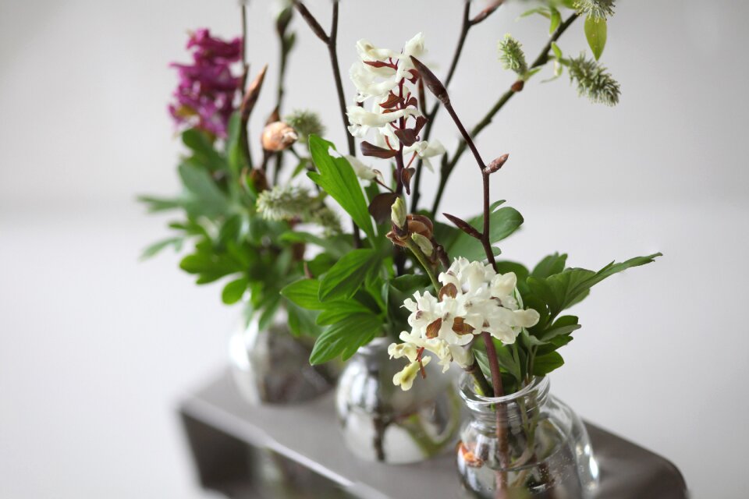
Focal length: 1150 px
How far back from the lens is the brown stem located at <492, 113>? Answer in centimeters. approximately 50.8 centimeters
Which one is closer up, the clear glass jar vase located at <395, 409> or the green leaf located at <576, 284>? the green leaf
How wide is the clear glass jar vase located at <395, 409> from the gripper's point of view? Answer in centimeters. approximately 6.1 centimeters
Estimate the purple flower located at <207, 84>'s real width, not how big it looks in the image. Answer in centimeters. approximately 3.2 centimeters
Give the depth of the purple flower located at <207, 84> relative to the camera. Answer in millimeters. approximately 623 millimeters
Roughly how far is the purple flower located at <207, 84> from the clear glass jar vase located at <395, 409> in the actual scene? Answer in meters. approximately 0.203 meters
